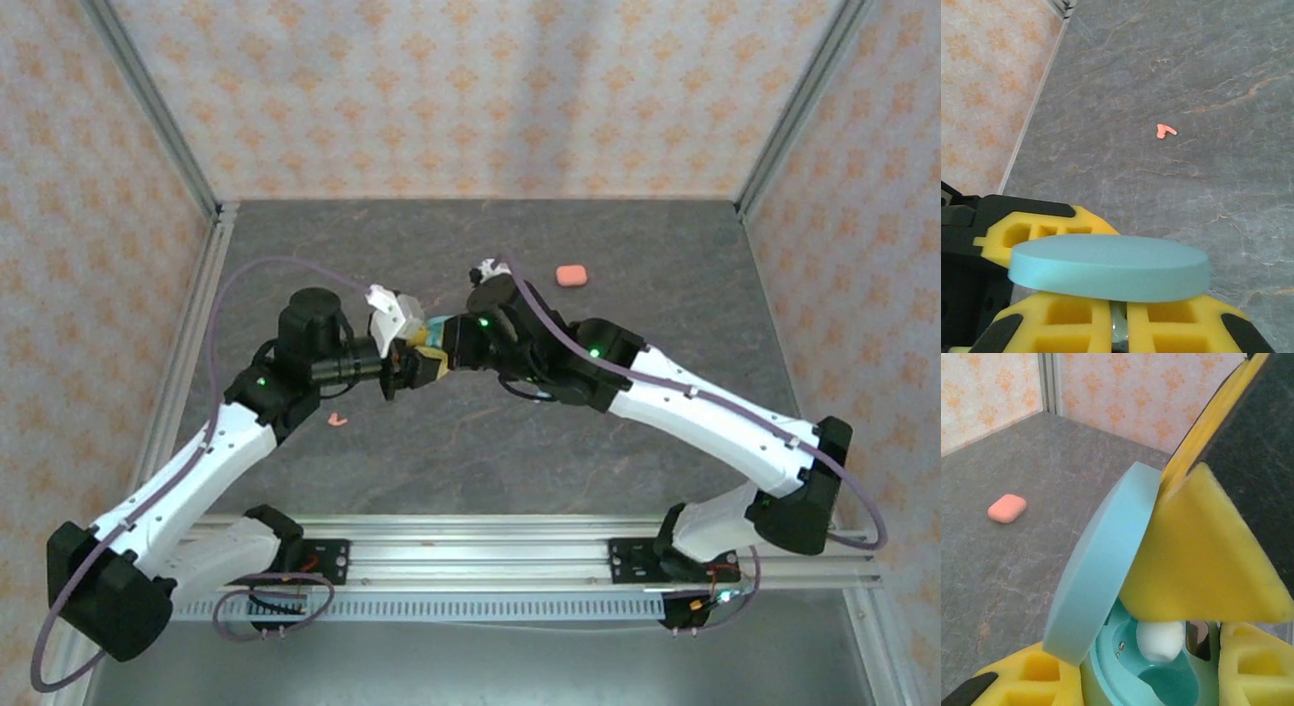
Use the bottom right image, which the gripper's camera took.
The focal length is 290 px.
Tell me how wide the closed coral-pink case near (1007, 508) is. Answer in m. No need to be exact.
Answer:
Roughly 0.06 meters
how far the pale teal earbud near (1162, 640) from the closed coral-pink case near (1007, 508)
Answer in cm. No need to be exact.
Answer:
Roughly 47 centimeters
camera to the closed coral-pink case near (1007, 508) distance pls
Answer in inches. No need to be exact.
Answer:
Roughly 19 inches
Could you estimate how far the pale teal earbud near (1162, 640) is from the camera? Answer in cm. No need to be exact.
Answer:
Roughly 7 centimeters
